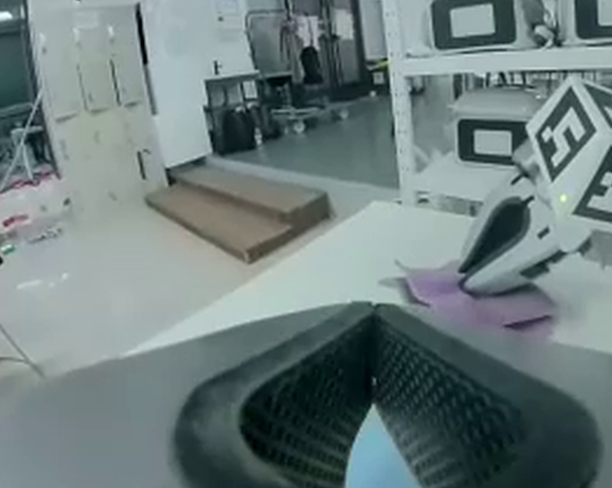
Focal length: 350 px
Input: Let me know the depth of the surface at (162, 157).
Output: Around 3.24 m.
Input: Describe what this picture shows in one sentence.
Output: A gripper's dark textured fingers fill the foreground while another gripper with black-and-white markers presses on something at a white work surface, with shelves and low brown steps in the room behind.
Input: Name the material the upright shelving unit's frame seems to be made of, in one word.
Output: Metal
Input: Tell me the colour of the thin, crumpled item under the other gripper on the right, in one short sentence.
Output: It is purple.
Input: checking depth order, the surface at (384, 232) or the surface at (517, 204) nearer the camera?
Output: It looks like the surface at (517, 204) is nearer.
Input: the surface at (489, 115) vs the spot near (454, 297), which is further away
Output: The surface at (489, 115) sits farther back.
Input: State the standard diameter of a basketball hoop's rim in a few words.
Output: 18 inches (about 46 cm)
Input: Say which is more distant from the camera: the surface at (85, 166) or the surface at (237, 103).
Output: The surface at (237, 103) is more distant.
